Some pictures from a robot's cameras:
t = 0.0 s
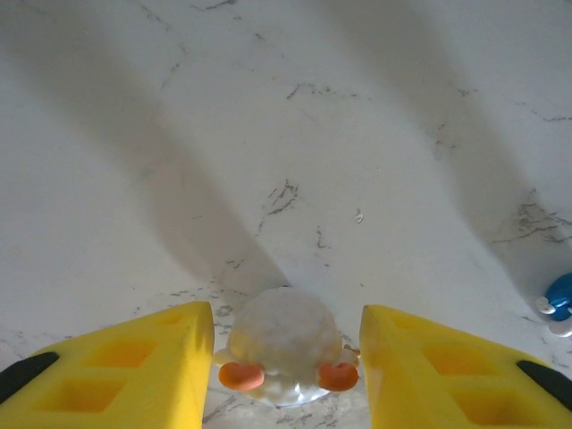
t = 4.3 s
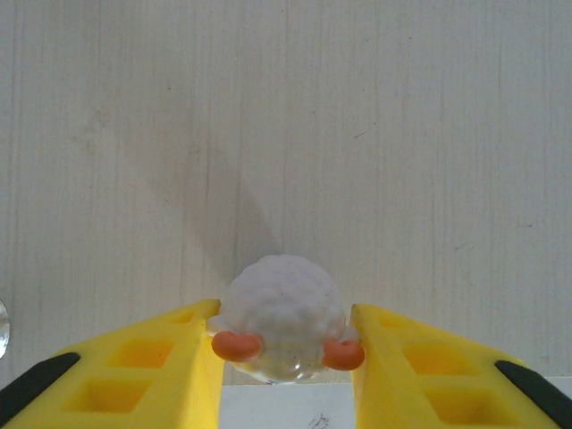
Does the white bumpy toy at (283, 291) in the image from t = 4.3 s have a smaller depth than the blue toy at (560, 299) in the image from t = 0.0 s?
yes
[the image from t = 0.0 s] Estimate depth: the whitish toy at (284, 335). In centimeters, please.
8.2 cm
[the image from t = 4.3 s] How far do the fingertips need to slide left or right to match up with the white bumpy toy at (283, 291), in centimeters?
left: 0.1 cm
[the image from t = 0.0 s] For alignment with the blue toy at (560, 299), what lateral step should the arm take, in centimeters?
right: 8.7 cm
